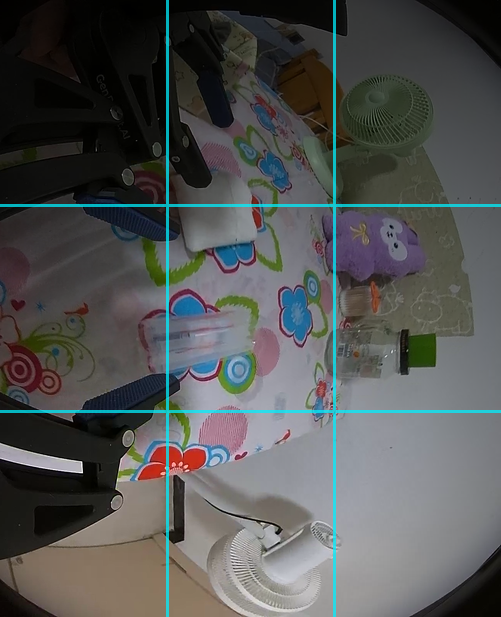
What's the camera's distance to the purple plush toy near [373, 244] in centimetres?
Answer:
36.2 cm
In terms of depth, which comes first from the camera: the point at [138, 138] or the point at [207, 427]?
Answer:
the point at [138, 138]
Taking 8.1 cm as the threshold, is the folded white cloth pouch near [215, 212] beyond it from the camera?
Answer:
yes
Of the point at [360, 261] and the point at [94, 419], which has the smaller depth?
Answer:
the point at [94, 419]
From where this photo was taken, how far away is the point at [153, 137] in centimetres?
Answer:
8.1 cm
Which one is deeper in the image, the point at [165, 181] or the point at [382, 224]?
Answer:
the point at [382, 224]
